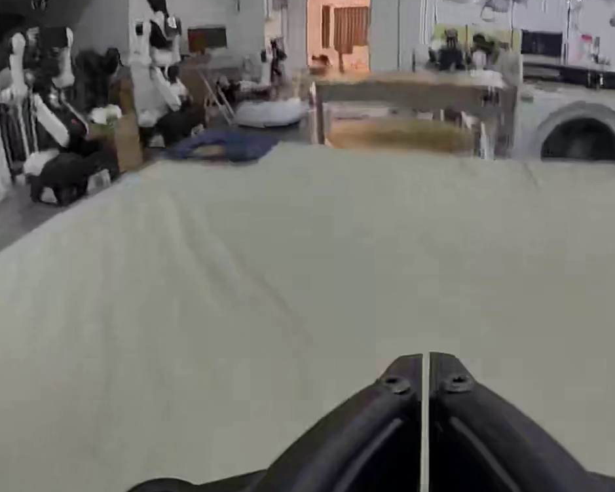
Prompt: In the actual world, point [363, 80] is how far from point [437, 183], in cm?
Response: approx. 85.9 centimetres

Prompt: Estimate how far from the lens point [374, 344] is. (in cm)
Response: approx. 36.6 centimetres

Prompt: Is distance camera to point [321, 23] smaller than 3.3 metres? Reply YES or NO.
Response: NO

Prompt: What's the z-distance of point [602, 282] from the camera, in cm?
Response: approx. 38.1 centimetres

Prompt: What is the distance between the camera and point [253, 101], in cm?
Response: approx. 377.4 centimetres

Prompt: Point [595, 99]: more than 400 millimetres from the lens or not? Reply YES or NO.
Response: YES

